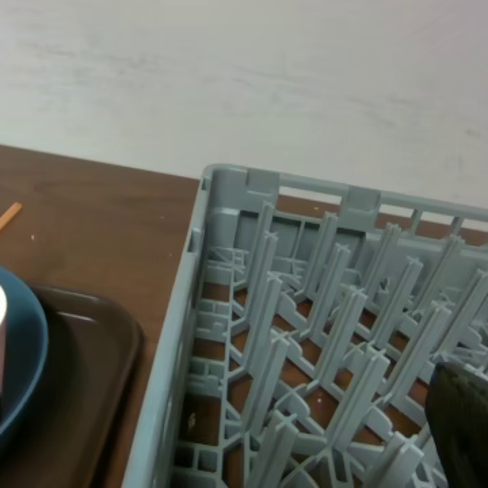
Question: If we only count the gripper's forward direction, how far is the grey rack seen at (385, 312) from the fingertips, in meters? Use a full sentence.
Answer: The gripper's remaining advance to be level with the grey rack seen at (385, 312) is 0.215 m.

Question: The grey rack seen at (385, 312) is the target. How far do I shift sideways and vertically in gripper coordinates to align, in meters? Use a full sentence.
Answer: The alignment correction needed for the grey rack seen at (385, 312) in the gripper's own frame is 0.139 m to the right and 0.119 m down.

